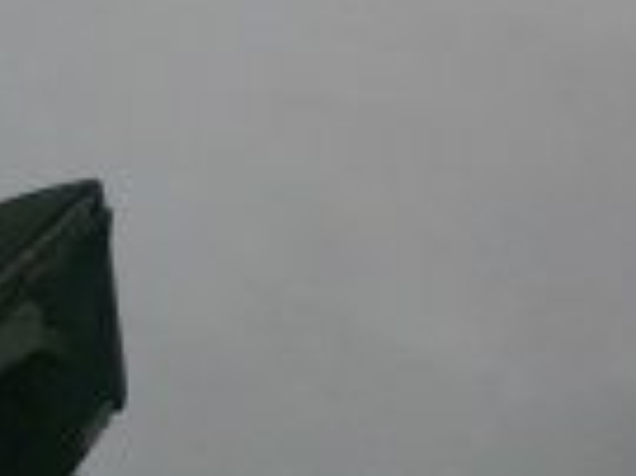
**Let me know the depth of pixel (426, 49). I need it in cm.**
19.2

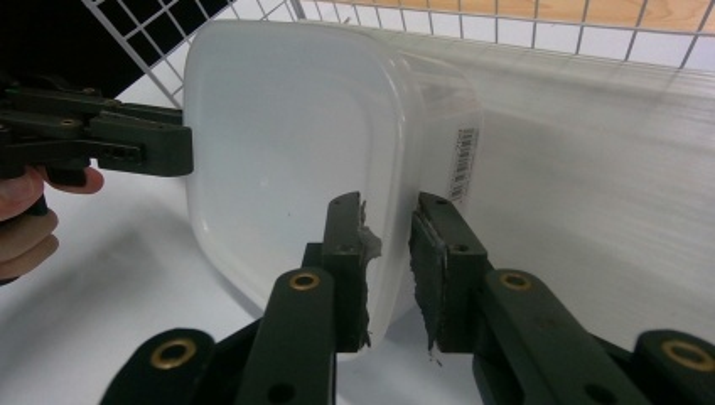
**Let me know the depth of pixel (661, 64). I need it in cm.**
19.5

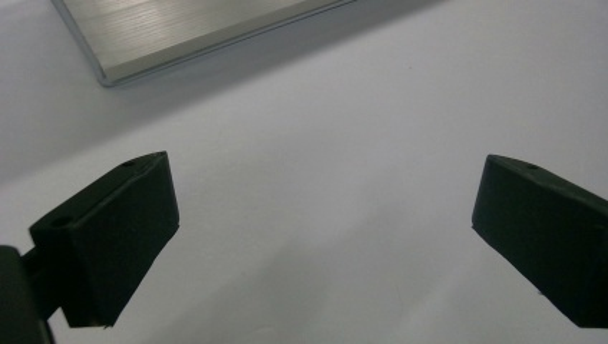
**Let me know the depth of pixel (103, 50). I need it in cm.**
20.3

